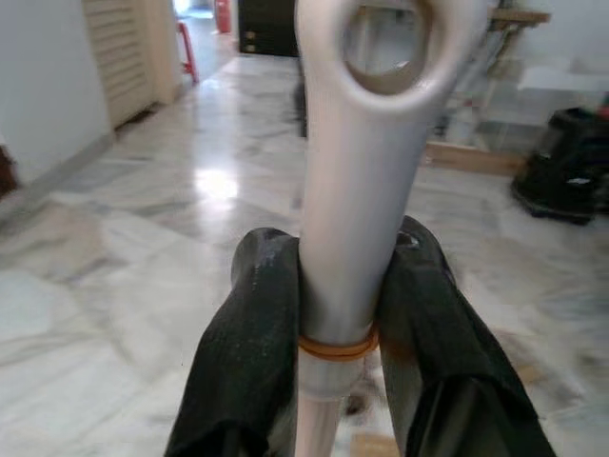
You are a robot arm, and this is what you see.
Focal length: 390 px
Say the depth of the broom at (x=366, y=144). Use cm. Around 6.4 centimeters.
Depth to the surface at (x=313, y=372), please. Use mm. Around 93 millimeters.
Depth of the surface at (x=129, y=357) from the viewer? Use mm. Roughly 961 millimeters from the viewpoint.
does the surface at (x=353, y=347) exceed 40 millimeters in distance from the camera Yes
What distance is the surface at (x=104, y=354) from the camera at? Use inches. Somewhere near 38.0 inches.
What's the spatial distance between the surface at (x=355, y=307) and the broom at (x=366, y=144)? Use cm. About 3.6 centimeters.
